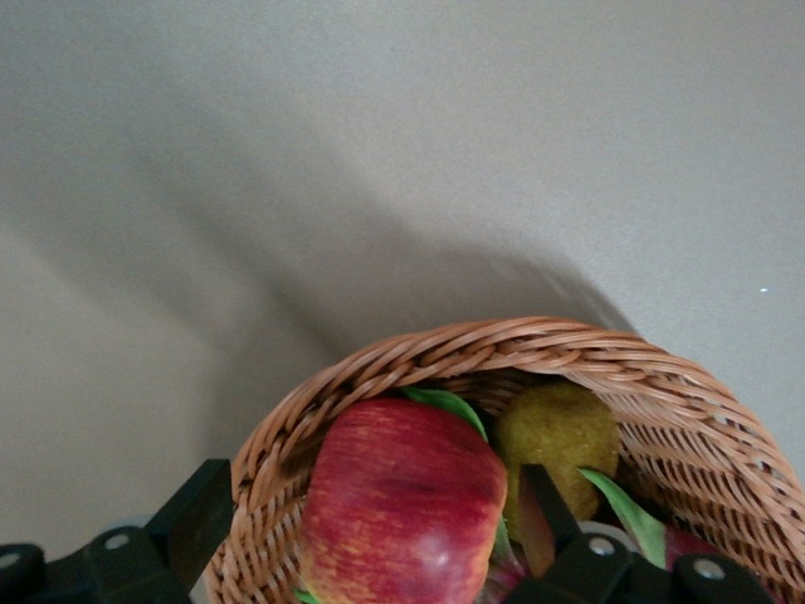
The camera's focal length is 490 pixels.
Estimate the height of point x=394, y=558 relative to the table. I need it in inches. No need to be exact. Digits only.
4
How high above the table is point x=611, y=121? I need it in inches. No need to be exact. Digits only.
0
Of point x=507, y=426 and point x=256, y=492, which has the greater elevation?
point x=256, y=492
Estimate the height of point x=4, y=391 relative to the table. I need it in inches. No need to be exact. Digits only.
0
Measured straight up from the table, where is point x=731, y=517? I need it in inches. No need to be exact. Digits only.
2
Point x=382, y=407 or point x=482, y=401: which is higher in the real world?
point x=382, y=407
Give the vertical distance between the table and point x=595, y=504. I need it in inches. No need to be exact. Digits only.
2
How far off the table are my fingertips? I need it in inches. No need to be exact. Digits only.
3
